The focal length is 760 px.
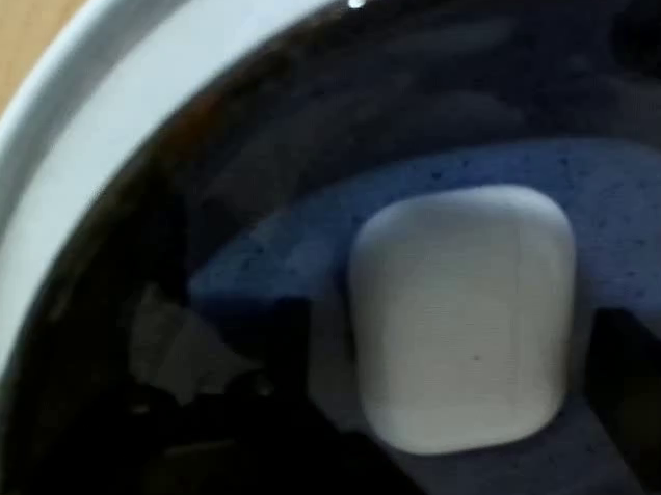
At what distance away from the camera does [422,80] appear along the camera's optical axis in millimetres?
135

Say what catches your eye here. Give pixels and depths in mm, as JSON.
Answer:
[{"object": "white plate", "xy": [12, 191], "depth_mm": 142}, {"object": "dark bowl", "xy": [439, 87], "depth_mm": 137}]

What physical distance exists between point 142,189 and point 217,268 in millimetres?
24

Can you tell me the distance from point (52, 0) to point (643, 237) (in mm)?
126

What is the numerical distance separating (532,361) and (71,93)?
0.354ft

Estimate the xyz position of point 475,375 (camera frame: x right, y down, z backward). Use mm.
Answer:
(31, 28, -165)

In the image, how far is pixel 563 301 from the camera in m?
0.162

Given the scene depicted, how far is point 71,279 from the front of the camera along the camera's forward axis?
0.446 ft

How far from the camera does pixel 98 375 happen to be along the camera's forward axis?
15.2 cm

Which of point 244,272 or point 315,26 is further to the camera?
point 244,272

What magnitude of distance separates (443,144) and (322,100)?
0.026 meters

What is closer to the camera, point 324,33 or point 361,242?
point 324,33

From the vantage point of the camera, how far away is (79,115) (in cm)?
13.8

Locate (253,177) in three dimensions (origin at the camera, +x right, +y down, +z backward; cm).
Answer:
(-1.4, -1.3, -14.1)

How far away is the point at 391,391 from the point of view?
166 millimetres

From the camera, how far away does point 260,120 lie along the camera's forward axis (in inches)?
5.27

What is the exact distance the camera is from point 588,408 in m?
0.178
